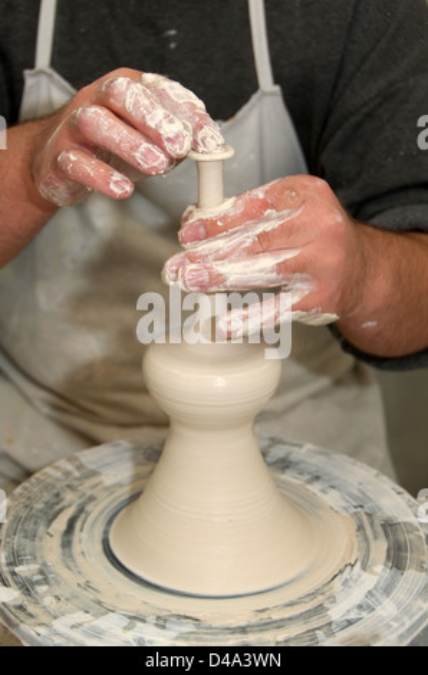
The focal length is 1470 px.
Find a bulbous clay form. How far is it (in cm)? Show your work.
Location: (219, 484)
Edges: (190, 346), (242, 593)
Span in pixels = √((242 - 190)² + (593 - 346)²) = 252 px
Physical span ≈ 19.0 cm
Depth = focal length × physical span / span in pixels = 1470 × 19.0 / 252 = 110.8 cm
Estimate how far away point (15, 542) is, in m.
1.123
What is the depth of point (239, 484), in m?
1.113
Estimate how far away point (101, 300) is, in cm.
142.1
